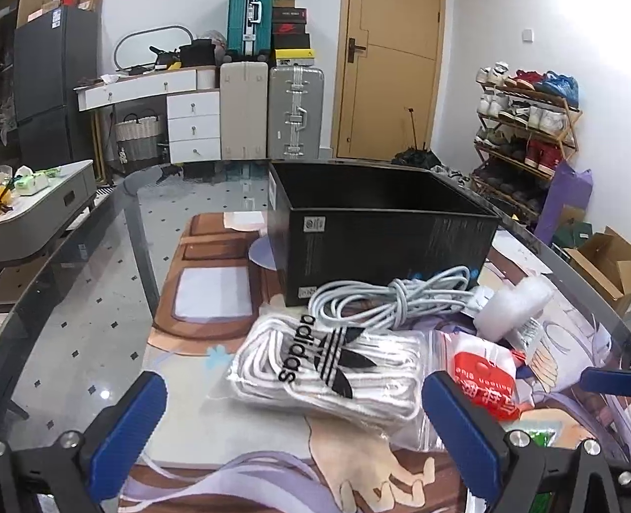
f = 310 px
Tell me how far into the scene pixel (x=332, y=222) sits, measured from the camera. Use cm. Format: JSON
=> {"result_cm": 18.7}
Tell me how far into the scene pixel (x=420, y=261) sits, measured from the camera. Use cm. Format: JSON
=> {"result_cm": 22.2}
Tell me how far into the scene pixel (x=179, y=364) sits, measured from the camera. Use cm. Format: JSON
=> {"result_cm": 15.9}
